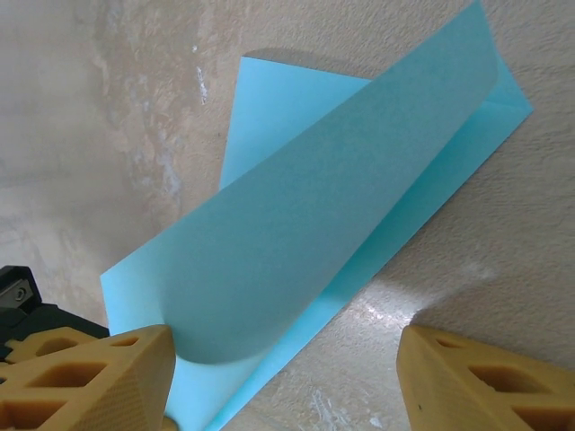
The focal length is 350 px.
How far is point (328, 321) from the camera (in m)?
0.109
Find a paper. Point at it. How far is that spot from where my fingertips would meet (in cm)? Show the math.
Where the fingertips would meet: at (288, 340), depth ≈ 9.4 cm
Paper: at (230, 276), depth ≈ 8.3 cm
Forward = object depth − fingertip depth = 8.3 − 9.4 = -1.1 cm
Right of the fingertips ≈ -1.4 cm
Down from the fingertips ≈ -1.9 cm
Total distance = √(forward² + right² + down²) = √((-1.1)² + (-1.4)² + (-1.9)²) = 2.6 cm
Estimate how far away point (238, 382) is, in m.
0.105
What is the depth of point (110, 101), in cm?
16.4
